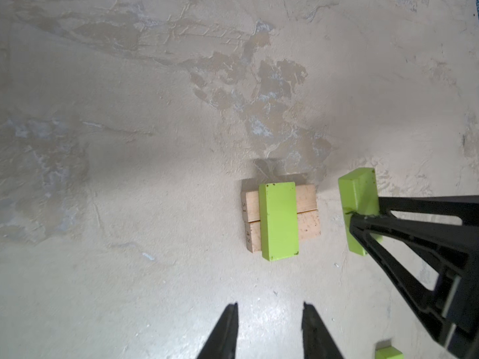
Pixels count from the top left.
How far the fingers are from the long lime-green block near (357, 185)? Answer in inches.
The long lime-green block near (357, 185) sits 4.2 in from the gripper's fingertips.
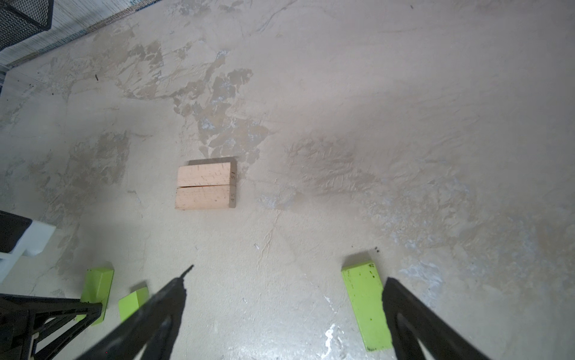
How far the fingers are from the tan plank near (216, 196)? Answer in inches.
The tan plank near (216, 196) sits 6.3 in from the gripper's fingertips.
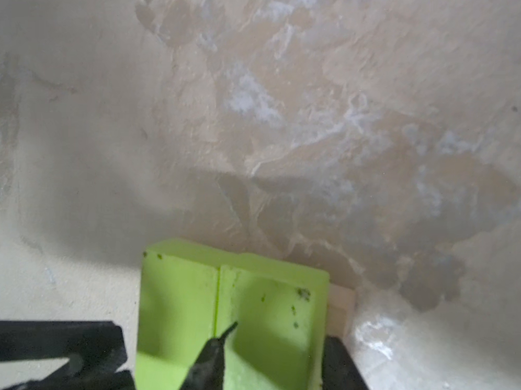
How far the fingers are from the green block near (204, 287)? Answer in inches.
The green block near (204, 287) sits 1.1 in from the gripper's fingertips.
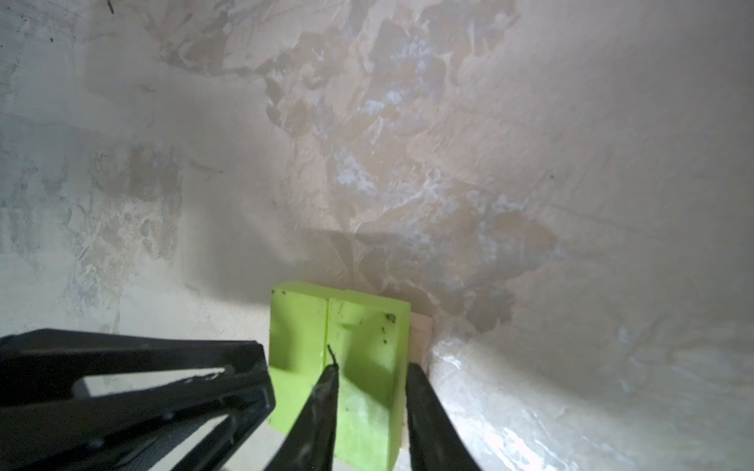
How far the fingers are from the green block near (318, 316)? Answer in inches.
The green block near (318, 316) sits 1.2 in from the gripper's fingertips.
